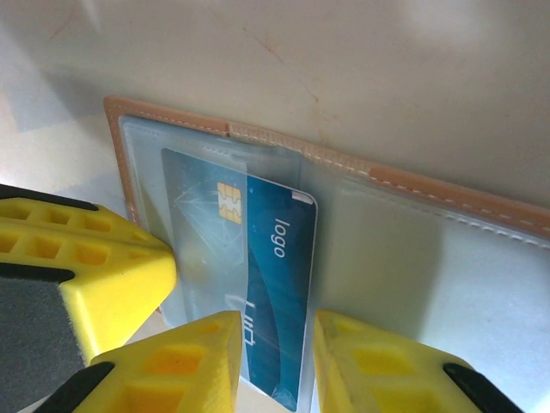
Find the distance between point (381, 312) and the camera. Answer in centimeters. 8.8 centimeters
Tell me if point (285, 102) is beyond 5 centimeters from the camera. Yes
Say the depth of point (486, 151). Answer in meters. 0.061 meters
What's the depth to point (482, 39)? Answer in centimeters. 5.5 centimeters
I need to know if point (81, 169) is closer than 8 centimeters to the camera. No
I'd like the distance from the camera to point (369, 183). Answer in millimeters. 77 millimeters
